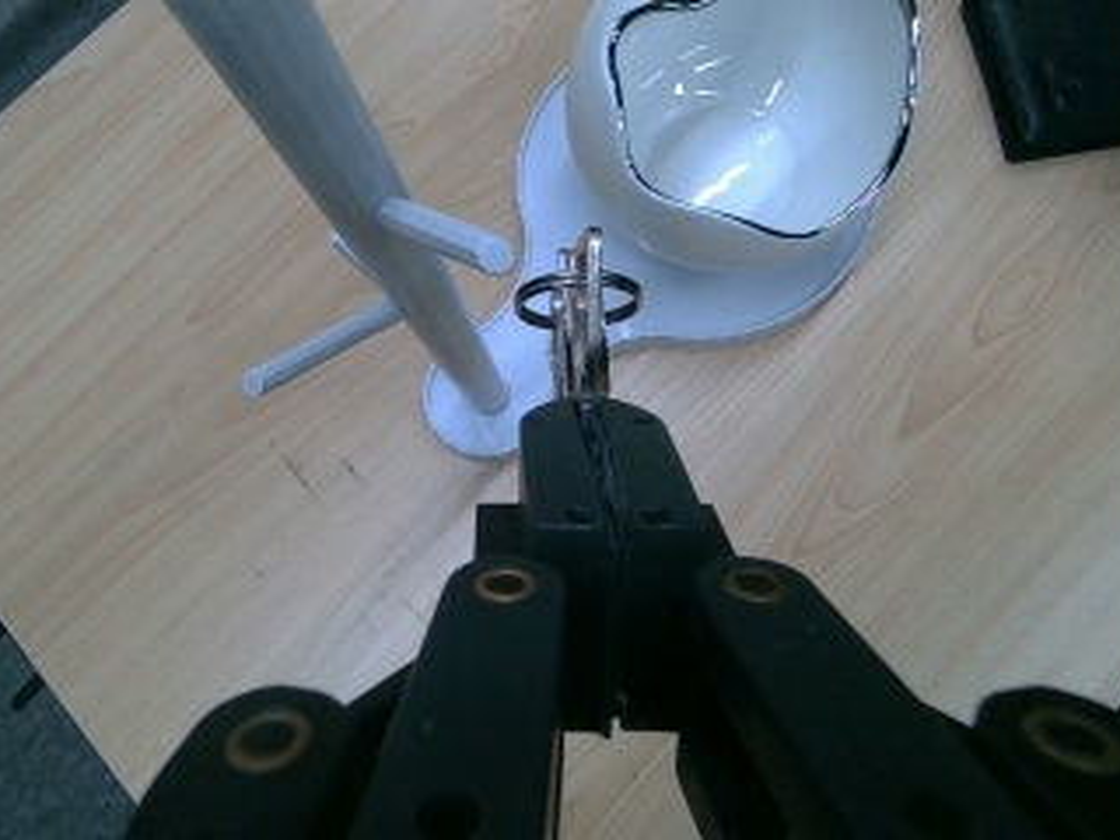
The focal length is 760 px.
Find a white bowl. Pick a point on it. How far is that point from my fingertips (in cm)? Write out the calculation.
Where the fingertips would meet: pixel (572, 470), depth ≈ 11.4 cm
White bowl: pixel (740, 96), depth ≈ 35.5 cm
Forward = object depth - fingertip depth = 35.5 - 11.4 = 24.1 cm
Right of the fingertips ≈ 9.9 cm
Down from the fingertips ≈ -16.0 cm
Total distance = √(forward² + right² + down²) = √(24.1² + 9.9² + (-16.0)²) = 30.6 cm
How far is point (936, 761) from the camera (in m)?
0.05
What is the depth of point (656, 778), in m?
0.31
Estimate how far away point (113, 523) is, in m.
0.36
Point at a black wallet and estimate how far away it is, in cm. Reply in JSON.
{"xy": [1107, 71], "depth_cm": 34.2}
